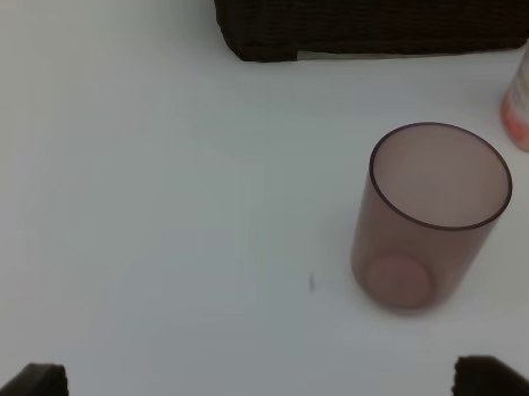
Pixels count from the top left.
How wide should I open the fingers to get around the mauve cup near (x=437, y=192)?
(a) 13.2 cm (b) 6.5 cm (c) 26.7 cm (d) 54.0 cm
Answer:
b
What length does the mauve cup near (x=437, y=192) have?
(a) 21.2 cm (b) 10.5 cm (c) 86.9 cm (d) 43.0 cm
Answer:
b
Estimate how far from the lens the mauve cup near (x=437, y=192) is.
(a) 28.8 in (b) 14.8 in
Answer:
b
